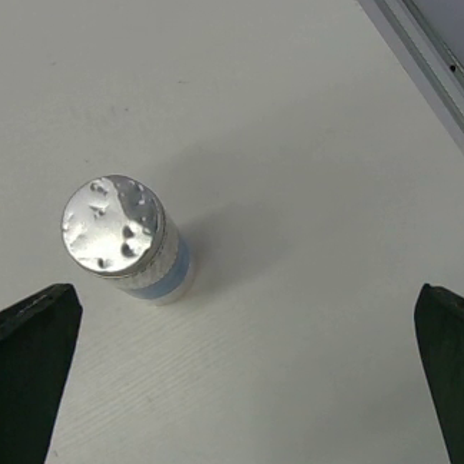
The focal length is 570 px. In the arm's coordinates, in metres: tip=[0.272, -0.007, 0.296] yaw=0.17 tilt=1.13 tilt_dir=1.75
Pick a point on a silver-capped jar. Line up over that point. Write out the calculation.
Silver-capped jar: at (122, 235)
Where the gripper would land: (263, 348)
Error right in the image ~ -0.075 m
Error up in the image ~ 0.055 m
Image right, in the arm's axes = (cos(yaw), sin(yaw)) = (cos(0.17), sin(0.17)) = (0.986, 0.169)
Image up, in the arm's axes = (-sin(yaw), cos(yaw)) = (-0.169, 0.986)
Move = error right * image right + error up * image up = -0.075 * (0.986, 0.169) + 0.055 * (-0.169, 0.986) = (-0.083, 0.042) m
New position = tip + move = (0.272, -0.007) + (-0.083, 0.042) = (0.189, 0.035) m
Distance to move = sqrt((-0.083)**2 + 0.042**2) = 0.093 m
Lined up already (within 0.02 m)? 0.093 >= 0.02, so no
